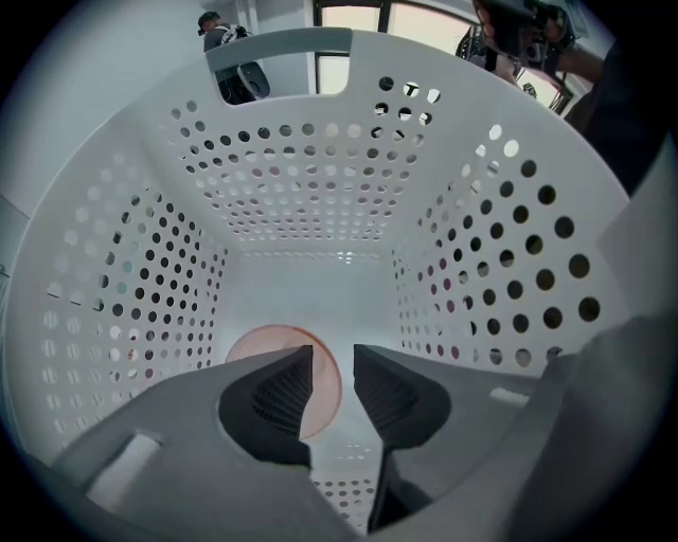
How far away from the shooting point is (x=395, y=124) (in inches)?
4.72

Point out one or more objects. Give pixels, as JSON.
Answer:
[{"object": "pink cup", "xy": [266, 342]}, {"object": "basket", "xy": [317, 180]}]
